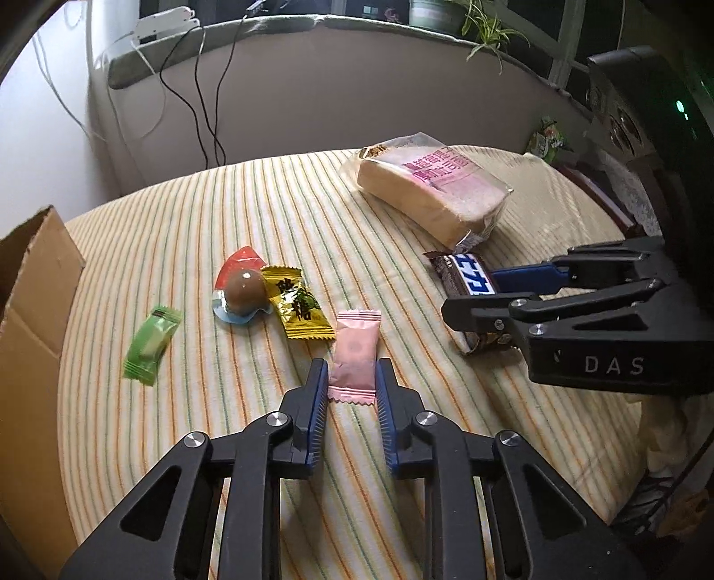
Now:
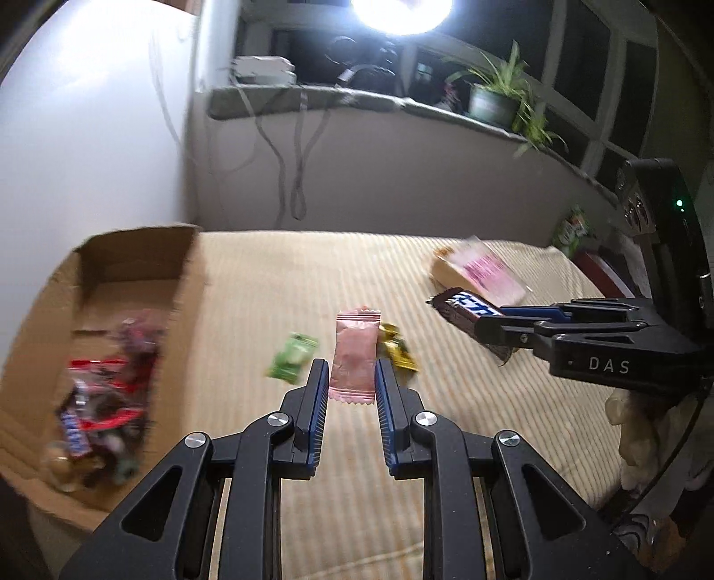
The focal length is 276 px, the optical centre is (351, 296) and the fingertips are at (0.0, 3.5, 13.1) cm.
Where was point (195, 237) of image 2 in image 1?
[48, 218]
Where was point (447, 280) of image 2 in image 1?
[382, 189]
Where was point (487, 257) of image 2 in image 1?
[440, 153]
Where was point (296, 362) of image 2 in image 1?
[151, 351]
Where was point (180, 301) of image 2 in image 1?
[11, 304]
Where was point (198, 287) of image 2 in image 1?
[71, 274]
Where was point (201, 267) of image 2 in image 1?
[68, 250]
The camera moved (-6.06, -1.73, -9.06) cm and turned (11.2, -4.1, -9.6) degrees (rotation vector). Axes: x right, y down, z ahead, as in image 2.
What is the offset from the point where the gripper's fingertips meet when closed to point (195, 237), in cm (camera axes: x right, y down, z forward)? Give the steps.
In image 1: (48, 218)
Lens distortion: too large to triangulate
Depth ~ 21.0 cm
Right of the camera ~ -13.6 cm
Down from the camera ~ -5.2 cm
From the fingertips = (right, down, depth) - fingertips = (-13.6, -5.2, 21.0) - (0.0, 3.5, 13.1) = (-13.6, -8.7, 7.9) cm
Between the fingers? no
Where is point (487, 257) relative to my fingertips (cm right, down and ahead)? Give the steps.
In image 1: (440, 153)
Lens distortion: too large to triangulate
Depth ~ 30.3 cm
Right of the camera ~ 16.6 cm
Down from the camera ~ -4.8 cm
From the fingertips = (right, down, depth) - fingertips = (16.6, -4.8, 30.3) - (0.0, 3.5, 13.1) = (16.6, -8.3, 17.2) cm
Between the fingers? no
